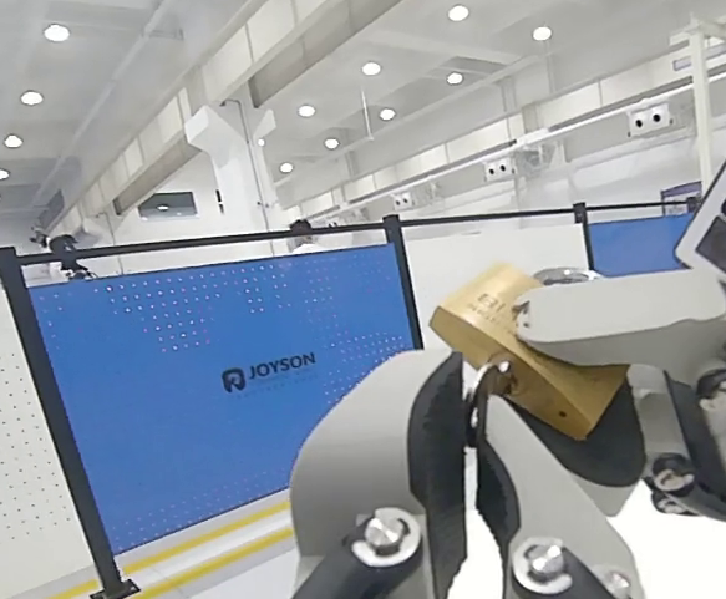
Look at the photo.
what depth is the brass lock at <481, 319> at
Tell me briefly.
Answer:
Close to 0.5 ft.
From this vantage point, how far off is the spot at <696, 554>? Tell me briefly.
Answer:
1.5 ft, roughly.
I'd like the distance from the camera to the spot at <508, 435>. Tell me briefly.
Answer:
Depth: 0.4 ft.
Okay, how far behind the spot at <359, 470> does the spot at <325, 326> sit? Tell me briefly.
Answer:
Just about 8.0 ft.
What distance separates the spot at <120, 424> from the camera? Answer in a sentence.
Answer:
That's 6.9 ft.
